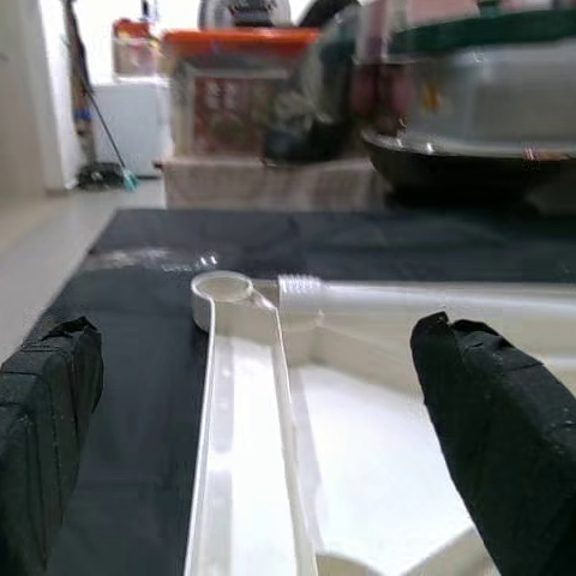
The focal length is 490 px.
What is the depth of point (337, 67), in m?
1.039
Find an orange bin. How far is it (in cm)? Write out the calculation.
Pixel: (227, 72)
Endpoints: (240, 29), (240, 155)
Apparent size = 155 - 29 = 126 px
Physical size: about 25.6 cm
Depth = focal length * physical size / apparent size = 490 * 25.6 / 126 = 99.6 cm
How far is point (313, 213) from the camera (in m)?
0.705
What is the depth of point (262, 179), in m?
1.084
